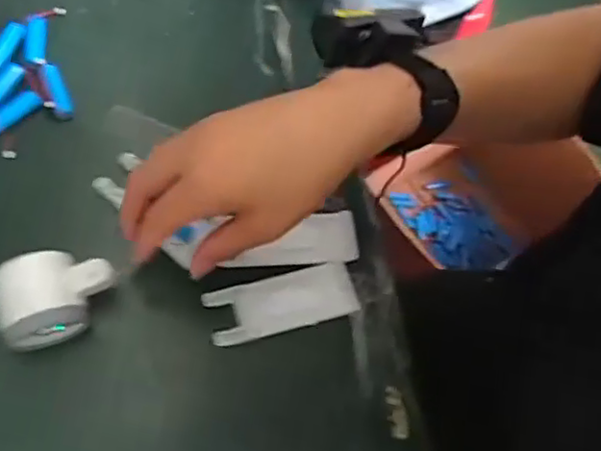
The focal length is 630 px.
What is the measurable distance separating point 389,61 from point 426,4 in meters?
0.424

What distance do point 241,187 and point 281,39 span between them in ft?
0.905

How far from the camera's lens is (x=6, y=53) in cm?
50.5

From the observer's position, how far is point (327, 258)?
1.645 ft

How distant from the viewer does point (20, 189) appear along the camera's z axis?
48.4 centimetres

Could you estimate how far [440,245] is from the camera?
1.426 metres

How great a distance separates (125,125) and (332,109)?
0.798 feet

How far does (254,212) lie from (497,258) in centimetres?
113.6

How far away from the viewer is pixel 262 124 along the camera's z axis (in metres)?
0.347

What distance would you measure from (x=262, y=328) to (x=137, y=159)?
163 millimetres

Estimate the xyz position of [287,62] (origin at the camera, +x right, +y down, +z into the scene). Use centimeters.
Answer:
(-1.3, -15.0, 57.8)

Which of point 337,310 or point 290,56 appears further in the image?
point 290,56

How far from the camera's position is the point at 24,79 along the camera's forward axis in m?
0.495

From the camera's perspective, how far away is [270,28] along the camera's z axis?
0.580m

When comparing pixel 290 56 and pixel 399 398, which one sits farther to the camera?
pixel 290 56

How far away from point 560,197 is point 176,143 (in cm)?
118.7

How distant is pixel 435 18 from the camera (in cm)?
80.4

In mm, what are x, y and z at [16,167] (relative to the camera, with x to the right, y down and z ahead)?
(-233, -47, 484)

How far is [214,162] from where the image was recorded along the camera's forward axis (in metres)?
0.346

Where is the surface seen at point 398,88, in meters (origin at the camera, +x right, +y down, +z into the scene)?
(0.054, -0.079, 0.374)
